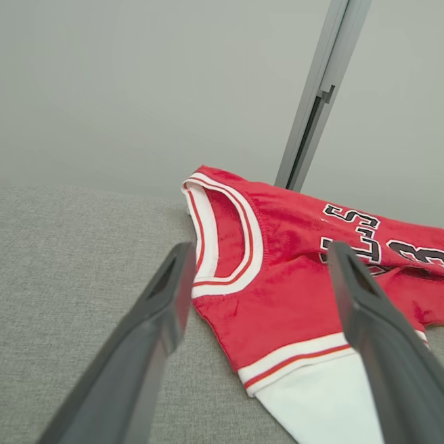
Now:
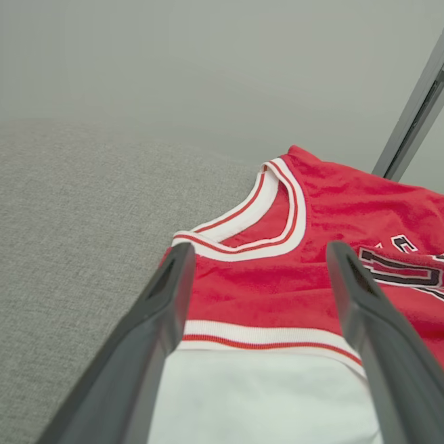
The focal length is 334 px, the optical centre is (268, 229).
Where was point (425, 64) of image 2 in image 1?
[303, 86]
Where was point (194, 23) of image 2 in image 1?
[64, 55]
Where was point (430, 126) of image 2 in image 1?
[317, 143]
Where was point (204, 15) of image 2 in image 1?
[74, 46]
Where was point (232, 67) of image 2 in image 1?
[113, 97]
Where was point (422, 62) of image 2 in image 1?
[300, 84]
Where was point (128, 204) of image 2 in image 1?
out of view
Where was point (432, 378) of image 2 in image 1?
on the gripper
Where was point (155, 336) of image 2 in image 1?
on the gripper
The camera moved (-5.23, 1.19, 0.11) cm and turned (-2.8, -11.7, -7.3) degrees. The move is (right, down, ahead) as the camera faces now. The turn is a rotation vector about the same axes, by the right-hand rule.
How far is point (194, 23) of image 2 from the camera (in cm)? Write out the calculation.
Match in image 1: (64, 55)
Lens distortion: too large to triangulate
Depth ≈ 57.4 cm
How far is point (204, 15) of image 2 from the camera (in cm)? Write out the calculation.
Match in image 1: (74, 46)
Lens distortion: too large to triangulate
Depth ≈ 56.6 cm
